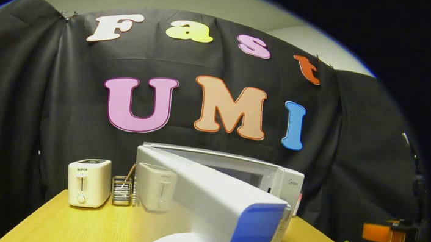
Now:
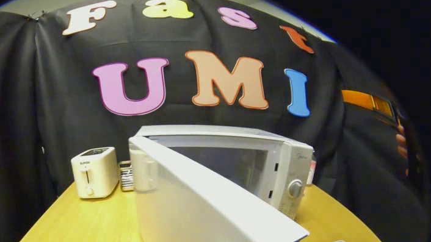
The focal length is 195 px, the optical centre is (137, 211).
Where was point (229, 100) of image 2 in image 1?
[228, 128]
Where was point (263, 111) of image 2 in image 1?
[258, 142]
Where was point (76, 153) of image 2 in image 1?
[72, 160]
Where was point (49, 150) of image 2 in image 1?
[46, 154]
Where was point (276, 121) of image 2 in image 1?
[268, 152]
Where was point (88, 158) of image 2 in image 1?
[86, 166]
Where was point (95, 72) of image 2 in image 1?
[107, 83]
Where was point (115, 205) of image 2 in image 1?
[105, 216]
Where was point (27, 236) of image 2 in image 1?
[10, 233]
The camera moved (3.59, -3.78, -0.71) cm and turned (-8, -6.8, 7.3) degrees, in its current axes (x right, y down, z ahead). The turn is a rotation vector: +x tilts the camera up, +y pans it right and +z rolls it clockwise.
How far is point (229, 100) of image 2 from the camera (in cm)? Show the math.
Match in image 1: (228, 128)
Lens distortion: too large to triangulate
Depth by eye ~ 60.3 cm
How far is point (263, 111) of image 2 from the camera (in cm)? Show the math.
Match in image 1: (258, 142)
Lens distortion: too large to triangulate
Depth by eye ~ 60.0 cm
